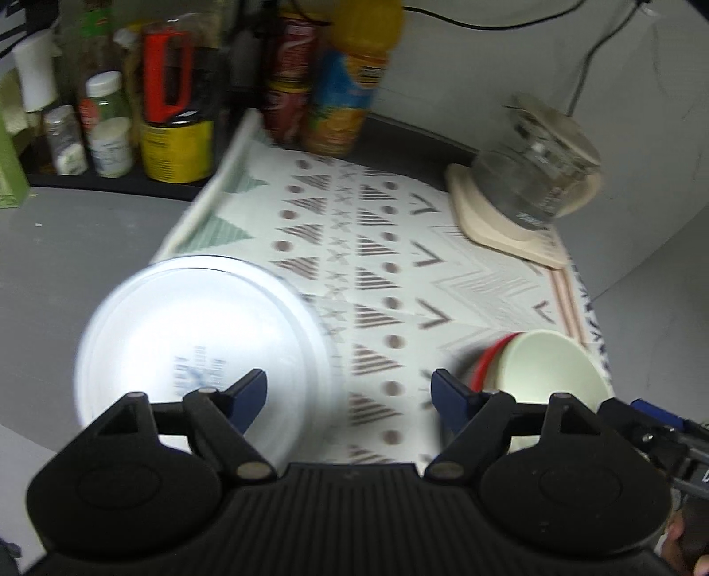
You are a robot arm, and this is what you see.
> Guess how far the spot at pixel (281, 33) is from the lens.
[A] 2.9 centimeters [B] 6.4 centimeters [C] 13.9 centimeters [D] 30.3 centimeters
D
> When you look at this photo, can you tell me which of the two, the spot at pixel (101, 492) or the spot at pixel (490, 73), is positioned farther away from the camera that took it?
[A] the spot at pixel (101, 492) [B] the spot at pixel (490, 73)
B
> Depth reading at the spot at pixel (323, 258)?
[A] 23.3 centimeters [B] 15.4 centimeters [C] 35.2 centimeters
C
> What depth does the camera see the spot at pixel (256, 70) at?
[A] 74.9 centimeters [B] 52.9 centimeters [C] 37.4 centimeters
C
